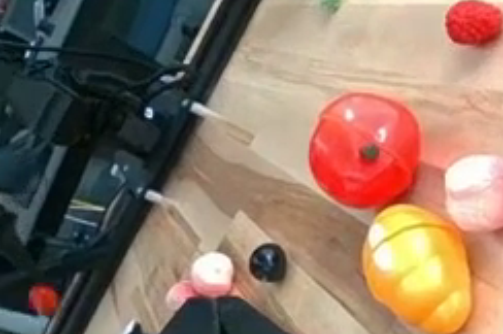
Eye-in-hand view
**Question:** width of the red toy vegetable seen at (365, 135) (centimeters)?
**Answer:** 5.5 centimeters wide.

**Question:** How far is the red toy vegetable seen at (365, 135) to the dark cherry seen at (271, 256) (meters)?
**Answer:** Best guess: 0.117 meters.

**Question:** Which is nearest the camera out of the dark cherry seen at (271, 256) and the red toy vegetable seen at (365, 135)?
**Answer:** The red toy vegetable sits closer.

